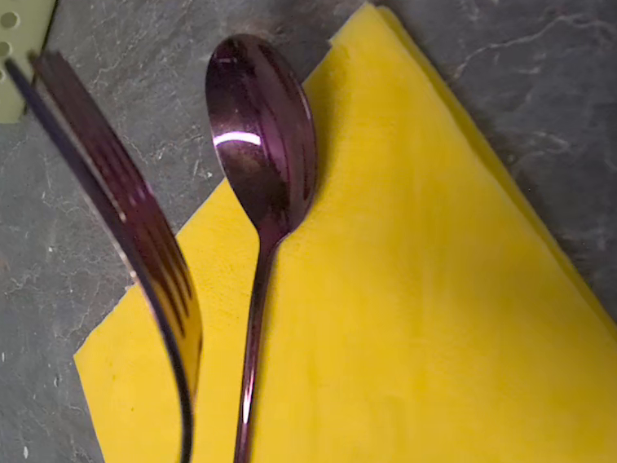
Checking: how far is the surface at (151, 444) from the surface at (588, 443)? 6.1 inches or so.
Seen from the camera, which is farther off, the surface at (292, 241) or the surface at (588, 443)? The surface at (292, 241).
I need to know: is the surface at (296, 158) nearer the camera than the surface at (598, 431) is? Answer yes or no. No.
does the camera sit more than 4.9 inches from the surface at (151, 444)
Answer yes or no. Yes.
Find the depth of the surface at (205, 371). Estimated at 7.6 inches.
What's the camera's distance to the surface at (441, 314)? I'd say 5.5 inches.
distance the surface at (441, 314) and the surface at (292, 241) approx 1.8 inches
